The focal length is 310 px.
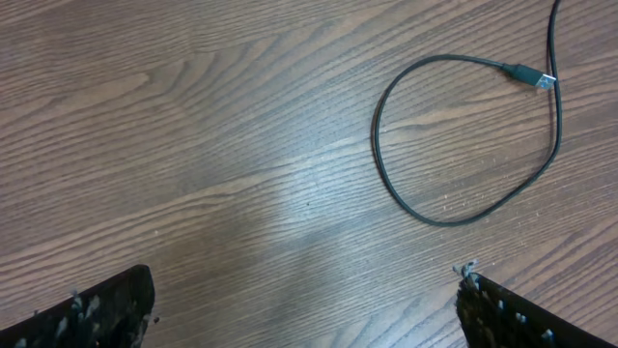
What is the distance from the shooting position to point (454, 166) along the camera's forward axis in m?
0.311

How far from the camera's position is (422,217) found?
0.300 metres

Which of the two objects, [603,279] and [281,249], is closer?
[281,249]

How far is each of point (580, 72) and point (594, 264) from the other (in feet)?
0.663

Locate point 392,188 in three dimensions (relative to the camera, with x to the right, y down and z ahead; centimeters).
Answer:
(7.8, 1.3, 30.0)

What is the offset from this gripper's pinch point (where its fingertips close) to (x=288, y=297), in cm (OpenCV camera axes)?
(-1.9, 7.7, 18.8)

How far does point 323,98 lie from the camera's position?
12.02 inches

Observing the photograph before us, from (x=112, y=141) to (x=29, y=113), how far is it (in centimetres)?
7.7

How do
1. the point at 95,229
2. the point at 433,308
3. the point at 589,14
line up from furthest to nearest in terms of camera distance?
the point at 589,14, the point at 433,308, the point at 95,229

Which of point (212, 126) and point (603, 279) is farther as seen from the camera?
point (603, 279)

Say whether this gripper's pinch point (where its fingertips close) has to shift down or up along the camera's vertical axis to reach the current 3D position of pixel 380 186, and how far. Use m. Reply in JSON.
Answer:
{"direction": "up", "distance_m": 0.023}

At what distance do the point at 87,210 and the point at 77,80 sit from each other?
120mm

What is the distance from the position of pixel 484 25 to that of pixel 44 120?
44.1 centimetres

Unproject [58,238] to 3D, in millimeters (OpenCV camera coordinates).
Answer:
(-219, 55, 270)

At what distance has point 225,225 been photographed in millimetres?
284

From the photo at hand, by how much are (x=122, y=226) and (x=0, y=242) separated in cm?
9.9

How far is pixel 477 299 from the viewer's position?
85mm

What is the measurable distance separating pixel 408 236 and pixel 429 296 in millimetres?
59

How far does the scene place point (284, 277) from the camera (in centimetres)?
28.5

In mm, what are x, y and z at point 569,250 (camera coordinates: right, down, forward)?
(262, 77, 314)

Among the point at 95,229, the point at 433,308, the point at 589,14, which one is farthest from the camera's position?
the point at 589,14

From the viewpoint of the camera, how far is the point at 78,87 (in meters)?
0.285

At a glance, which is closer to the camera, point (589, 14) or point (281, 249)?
point (281, 249)

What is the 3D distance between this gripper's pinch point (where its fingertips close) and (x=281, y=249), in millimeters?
196

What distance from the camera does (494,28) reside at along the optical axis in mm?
331

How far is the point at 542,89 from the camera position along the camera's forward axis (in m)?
0.329

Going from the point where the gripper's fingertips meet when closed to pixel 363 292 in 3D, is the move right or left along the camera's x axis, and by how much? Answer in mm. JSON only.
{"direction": "right", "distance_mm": 50}
